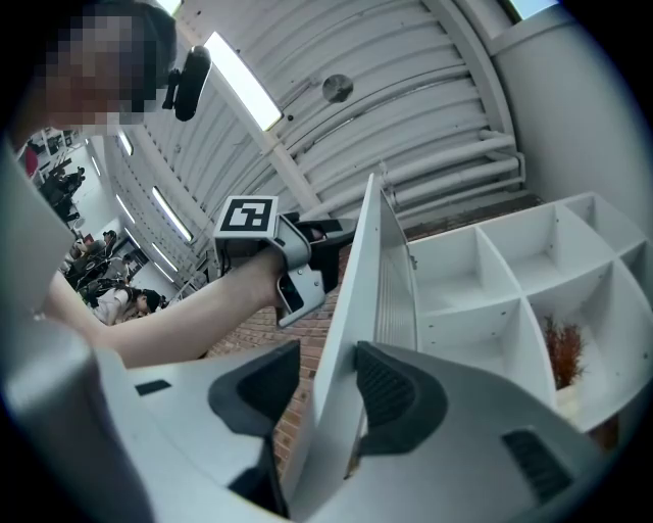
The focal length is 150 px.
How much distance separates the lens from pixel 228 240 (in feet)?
0.45

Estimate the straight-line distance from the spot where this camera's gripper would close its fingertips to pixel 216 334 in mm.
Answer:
112

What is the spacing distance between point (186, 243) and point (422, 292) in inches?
187.03

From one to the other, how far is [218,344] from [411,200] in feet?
7.53

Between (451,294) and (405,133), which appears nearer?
(451,294)

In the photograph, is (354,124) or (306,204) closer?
(354,124)

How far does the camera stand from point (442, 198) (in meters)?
0.90

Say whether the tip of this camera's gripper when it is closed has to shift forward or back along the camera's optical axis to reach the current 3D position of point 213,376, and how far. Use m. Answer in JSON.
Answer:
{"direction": "back", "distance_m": 0.060}

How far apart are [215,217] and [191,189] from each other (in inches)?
26.61

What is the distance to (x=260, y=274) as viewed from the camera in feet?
0.51

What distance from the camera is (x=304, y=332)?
3.049 ft

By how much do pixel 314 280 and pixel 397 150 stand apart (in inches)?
57.03

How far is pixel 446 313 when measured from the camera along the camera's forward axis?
30.7 cm

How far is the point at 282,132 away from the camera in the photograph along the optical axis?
3.869ft

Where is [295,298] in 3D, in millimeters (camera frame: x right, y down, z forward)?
(-33, 37, 157)

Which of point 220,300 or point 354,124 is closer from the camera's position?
point 220,300

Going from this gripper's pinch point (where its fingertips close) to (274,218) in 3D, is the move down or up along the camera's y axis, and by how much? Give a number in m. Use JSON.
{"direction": "up", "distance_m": 0.101}

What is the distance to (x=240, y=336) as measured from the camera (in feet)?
4.21

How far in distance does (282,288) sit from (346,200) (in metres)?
1.12

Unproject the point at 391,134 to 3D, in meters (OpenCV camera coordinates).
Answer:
(0.527, -1.061, 0.991)

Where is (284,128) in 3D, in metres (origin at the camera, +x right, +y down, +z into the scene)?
(-0.405, -1.277, 1.149)

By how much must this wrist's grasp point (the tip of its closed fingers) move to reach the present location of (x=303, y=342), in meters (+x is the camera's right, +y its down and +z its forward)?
(-0.136, 0.428, 0.765)

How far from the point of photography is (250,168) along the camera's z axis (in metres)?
1.50

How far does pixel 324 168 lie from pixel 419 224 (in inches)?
39.59

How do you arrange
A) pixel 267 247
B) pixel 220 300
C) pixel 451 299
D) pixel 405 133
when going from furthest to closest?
1. pixel 405 133
2. pixel 451 299
3. pixel 267 247
4. pixel 220 300

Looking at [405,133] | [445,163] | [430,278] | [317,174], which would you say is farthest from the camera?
[317,174]

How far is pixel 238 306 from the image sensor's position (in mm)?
140
